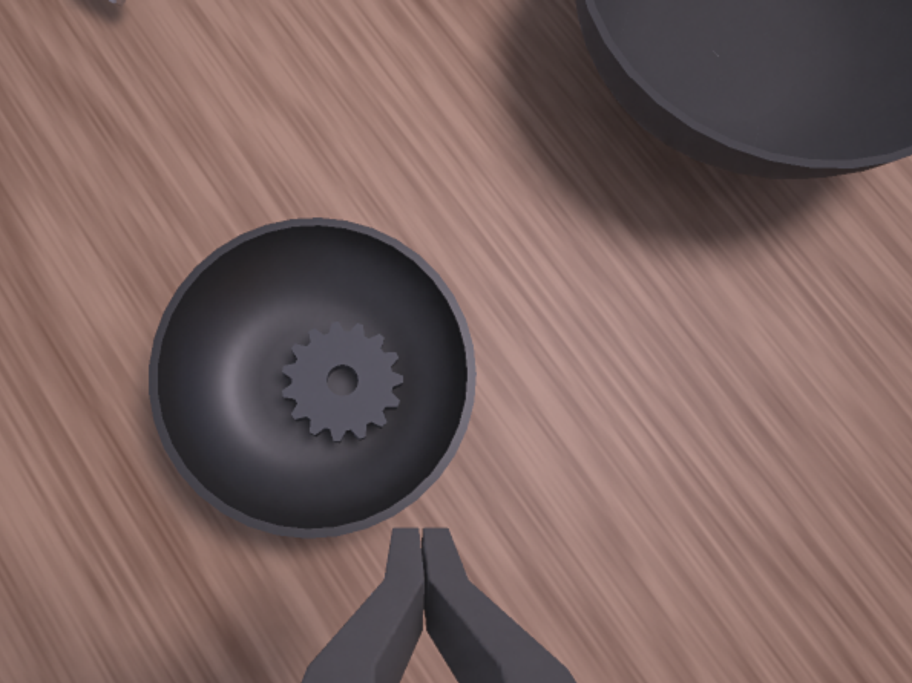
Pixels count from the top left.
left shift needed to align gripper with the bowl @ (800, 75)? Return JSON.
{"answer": false}
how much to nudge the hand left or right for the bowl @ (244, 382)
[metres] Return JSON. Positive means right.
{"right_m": -0.059}
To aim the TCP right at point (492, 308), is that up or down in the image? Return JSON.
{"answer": "up"}
